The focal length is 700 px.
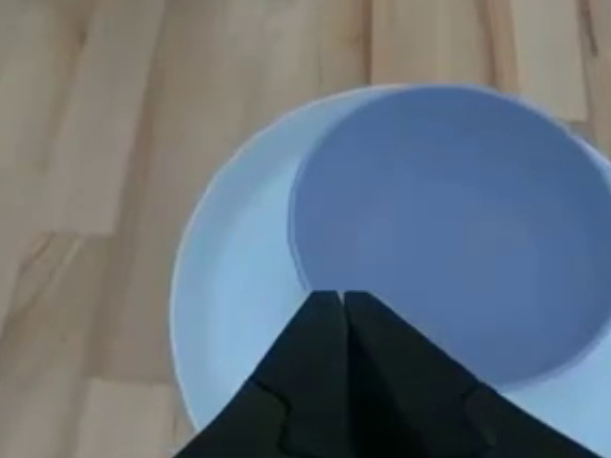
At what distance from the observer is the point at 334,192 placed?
33.9 centimetres

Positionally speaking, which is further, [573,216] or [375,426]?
[573,216]

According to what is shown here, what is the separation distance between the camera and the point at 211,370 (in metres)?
0.345

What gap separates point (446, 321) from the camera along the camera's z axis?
1.169 feet

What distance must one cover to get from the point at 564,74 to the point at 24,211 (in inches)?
13.41

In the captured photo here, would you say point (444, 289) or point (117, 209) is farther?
point (117, 209)

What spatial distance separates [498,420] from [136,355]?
313mm

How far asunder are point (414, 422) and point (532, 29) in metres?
0.443

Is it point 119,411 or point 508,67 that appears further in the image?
point 508,67

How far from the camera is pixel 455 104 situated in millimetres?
345

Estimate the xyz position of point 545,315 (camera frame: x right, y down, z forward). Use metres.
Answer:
(0.109, 0.039, 0.324)

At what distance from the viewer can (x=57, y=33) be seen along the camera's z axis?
44.7cm

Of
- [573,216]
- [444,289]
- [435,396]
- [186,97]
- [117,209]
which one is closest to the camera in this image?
[435,396]

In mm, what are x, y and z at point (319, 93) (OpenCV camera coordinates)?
(8, -84, 432)

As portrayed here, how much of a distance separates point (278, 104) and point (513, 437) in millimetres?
377

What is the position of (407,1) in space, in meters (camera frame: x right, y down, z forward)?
(0.069, -0.154, 0.468)

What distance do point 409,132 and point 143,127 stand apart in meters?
0.165

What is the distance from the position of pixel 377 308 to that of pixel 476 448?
3.7 cm

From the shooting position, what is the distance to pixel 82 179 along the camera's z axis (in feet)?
1.317

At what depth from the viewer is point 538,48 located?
0.453 m

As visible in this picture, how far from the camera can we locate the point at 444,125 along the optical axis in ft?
1.152

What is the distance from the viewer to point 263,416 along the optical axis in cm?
6.7

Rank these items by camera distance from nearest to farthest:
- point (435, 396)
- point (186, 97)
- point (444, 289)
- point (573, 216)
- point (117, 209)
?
point (435, 396) < point (573, 216) < point (444, 289) < point (117, 209) < point (186, 97)
